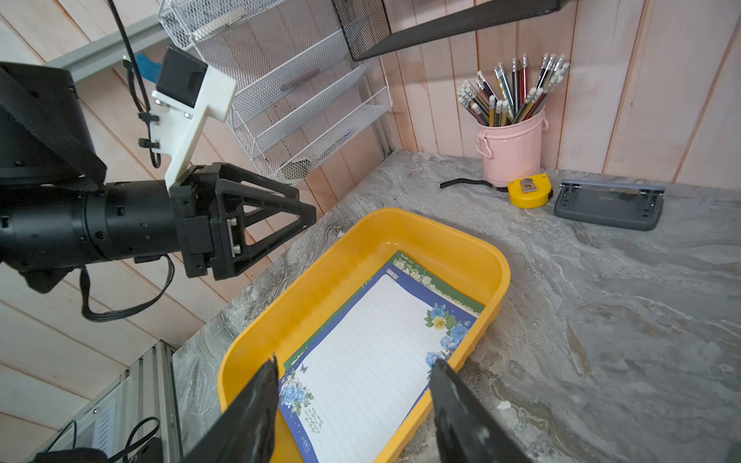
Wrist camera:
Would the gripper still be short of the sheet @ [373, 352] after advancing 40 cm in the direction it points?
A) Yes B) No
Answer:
B
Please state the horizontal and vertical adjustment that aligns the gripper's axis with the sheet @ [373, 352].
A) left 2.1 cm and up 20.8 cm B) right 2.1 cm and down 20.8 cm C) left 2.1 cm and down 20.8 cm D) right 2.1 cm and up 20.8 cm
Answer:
B
